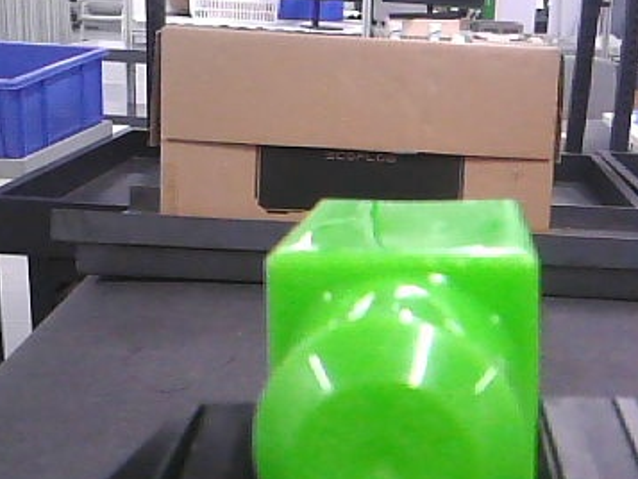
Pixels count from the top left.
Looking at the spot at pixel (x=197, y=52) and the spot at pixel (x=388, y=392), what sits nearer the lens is the spot at pixel (x=388, y=392).
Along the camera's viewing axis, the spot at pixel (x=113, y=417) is 0.750 m out.
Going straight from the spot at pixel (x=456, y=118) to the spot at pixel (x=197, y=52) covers 0.302 m.
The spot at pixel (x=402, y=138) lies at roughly 1.001 m from the camera.
